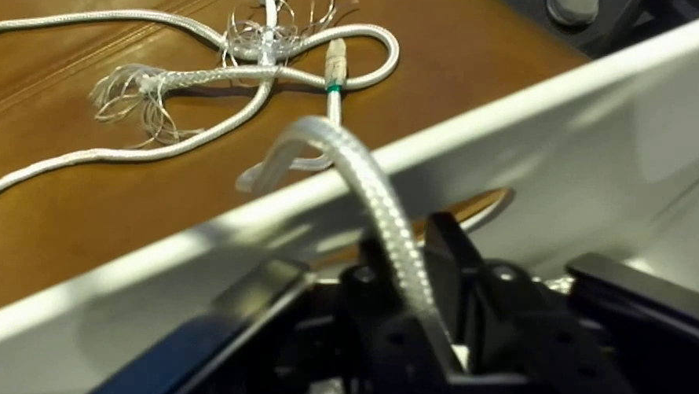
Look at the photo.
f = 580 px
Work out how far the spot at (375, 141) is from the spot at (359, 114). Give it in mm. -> 20 mm
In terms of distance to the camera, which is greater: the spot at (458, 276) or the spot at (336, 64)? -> The spot at (336, 64)
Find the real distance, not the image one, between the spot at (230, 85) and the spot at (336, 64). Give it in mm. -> 66 mm
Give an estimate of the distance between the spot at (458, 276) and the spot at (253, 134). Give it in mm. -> 224 mm
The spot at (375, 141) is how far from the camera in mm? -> 326 mm
